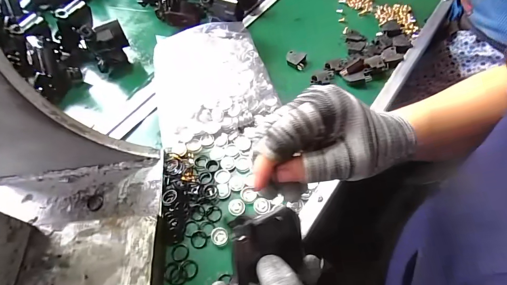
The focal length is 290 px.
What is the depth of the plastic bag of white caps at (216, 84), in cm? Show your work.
Opposite edges: (159, 124), (277, 94)
True size ~ 17.3 cm
Size in pixels = sqrt((277 - 159)**2 + (124 - 94)**2) = 122 px
Distance = focal length * true size / size in pixels = 290 * 17.3 / 122 = 41.1 cm
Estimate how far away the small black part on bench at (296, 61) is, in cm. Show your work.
Opposite edges: (286, 60), (306, 60)
True size ~ 3.1 cm
Size in pixels = 306 - 286 = 20 px
Distance = focal length * true size / size in pixels = 290 * 3.1 / 20 = 45.0 cm
